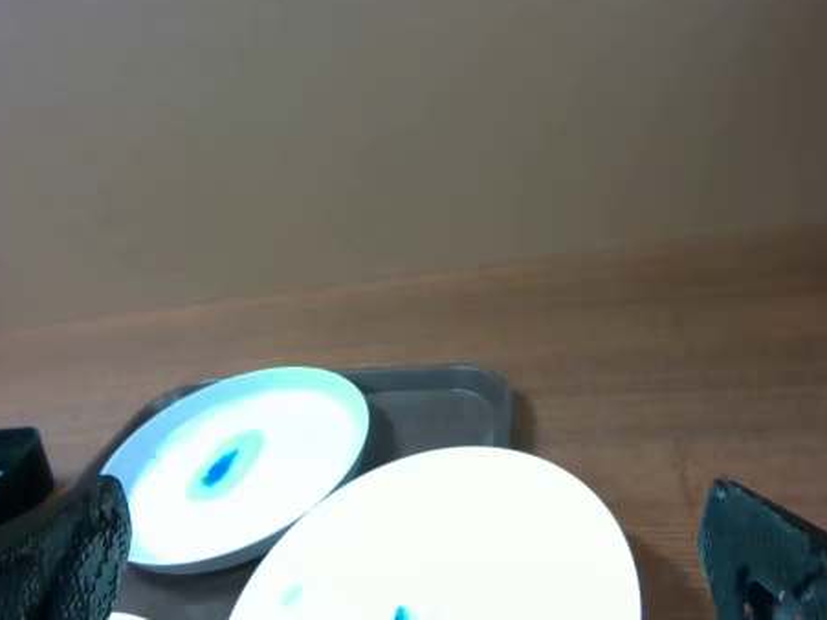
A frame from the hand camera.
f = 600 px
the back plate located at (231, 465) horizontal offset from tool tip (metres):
left by 0.13
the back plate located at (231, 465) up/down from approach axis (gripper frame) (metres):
down by 0.21
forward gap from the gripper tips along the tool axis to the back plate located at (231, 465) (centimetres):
25
